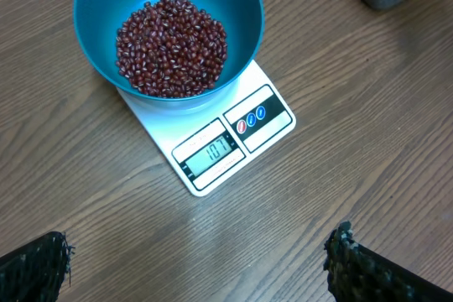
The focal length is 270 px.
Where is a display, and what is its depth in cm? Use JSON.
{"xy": [208, 156], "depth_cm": 30.3}
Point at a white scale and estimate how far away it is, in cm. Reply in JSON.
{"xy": [211, 132], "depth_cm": 30.5}
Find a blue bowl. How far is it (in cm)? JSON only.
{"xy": [100, 15], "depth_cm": 26.2}
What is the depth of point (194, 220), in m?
0.307
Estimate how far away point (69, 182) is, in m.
0.303
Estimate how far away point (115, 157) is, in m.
0.312
